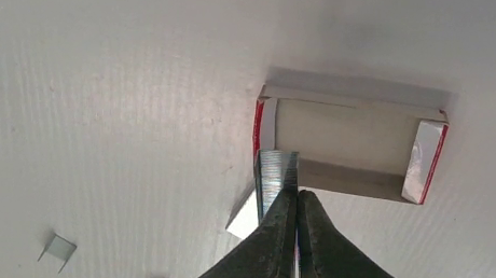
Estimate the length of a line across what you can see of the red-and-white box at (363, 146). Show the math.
Actual size ~ 6.9 cm
Opposite edges: (253, 130), (438, 158)
Size in the image = sqrt((438 - 253)**2 + (158 - 130)**2) = 187 px
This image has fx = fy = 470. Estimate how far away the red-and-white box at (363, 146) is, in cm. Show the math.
Depth = focal length * actual size / size in the image = 470 * 6.9 / 187 = 17.3 cm
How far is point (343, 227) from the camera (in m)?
0.206
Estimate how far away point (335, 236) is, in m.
0.102
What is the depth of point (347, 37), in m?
0.160
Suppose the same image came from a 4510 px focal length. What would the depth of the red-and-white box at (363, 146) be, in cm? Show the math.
Depth = focal length * actual size / size in the image = 4510 * 6.9 / 187 = 166.4 cm
